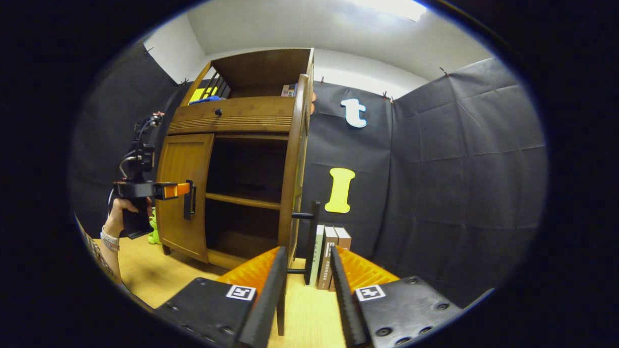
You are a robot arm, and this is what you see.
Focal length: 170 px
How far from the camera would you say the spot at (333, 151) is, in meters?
Its depth is about 1.034 meters.
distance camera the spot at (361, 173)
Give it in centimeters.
Close to 103.5 centimeters.
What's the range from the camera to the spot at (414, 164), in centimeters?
About 81.7 centimeters from the camera.
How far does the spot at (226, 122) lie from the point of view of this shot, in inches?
About 18.1 inches.
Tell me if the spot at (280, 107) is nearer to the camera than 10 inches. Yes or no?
no
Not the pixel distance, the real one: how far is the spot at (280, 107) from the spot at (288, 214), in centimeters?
Roughly 42.9 centimeters.
